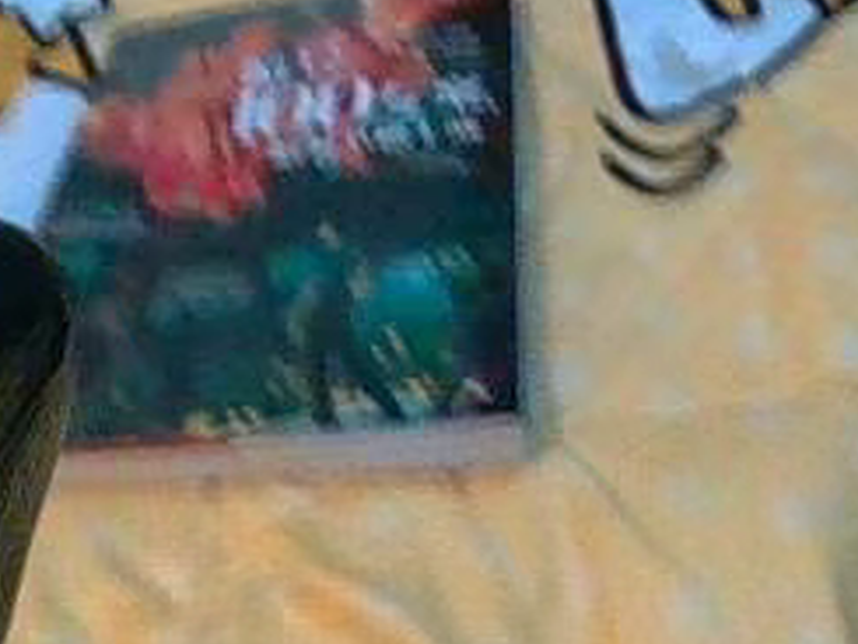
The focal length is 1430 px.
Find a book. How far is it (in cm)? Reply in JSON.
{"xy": [295, 211], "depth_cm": 39.4}
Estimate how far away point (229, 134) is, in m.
0.431
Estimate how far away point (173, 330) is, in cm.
36.3
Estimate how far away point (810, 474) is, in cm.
31.3
